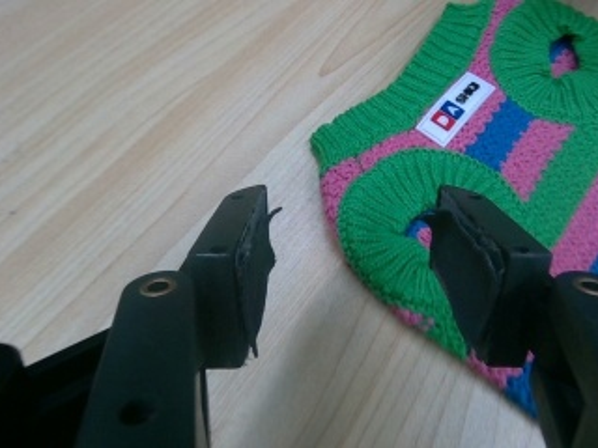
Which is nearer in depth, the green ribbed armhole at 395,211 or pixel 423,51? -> the green ribbed armhole at 395,211
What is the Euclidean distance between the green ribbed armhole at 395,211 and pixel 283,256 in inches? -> 1.7 inches
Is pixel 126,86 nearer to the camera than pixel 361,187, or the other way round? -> pixel 361,187
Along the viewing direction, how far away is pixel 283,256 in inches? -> 5.9 inches
